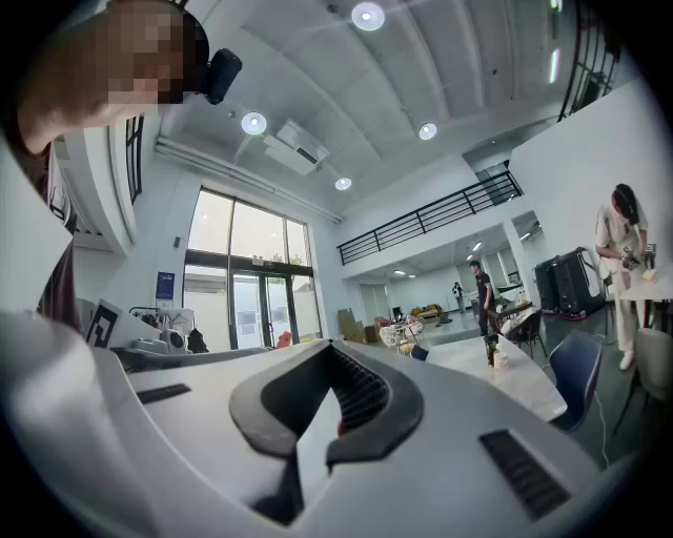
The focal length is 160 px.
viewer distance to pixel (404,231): 184 in.
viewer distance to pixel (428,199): 167 in.
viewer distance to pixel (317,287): 195 in.
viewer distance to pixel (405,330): 119 in.
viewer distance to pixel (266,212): 174 in.
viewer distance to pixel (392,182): 197 in.
